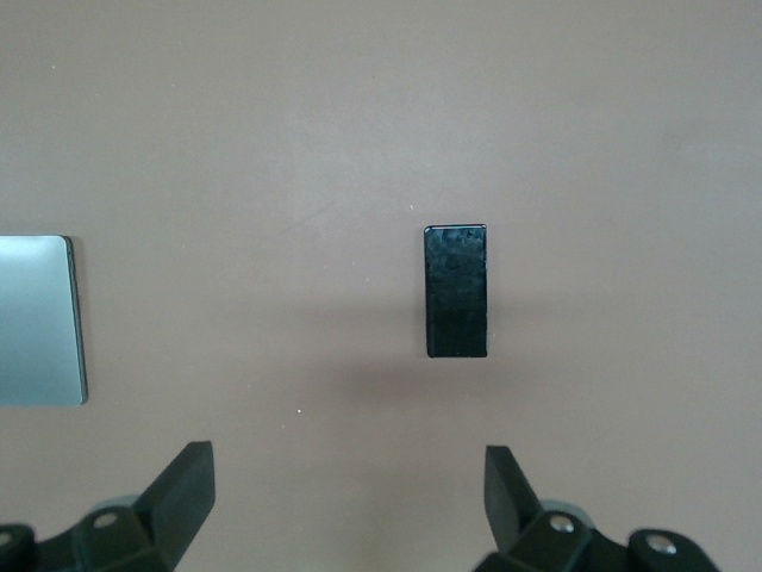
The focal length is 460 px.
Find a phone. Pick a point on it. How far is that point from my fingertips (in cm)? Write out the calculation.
Where the fingertips would meet: pixel (353, 455), depth ≈ 16.4 cm
Phone: pixel (454, 247), depth ≈ 53.2 cm
Ahead = object depth - fingertip depth = 53.2 - 16.4 = 36.8 cm
Right of the fingertips ≈ 9.2 cm
Down from the fingertips ≈ -10.6 cm
Distance = sqrt(ahead^2 + right^2 + down^2) = sqrt(36.8^2 + 9.2^2 + (-10.6)^2) = 39.4 cm
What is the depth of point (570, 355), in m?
0.553
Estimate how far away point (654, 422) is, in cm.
56.0
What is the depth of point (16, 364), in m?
0.563
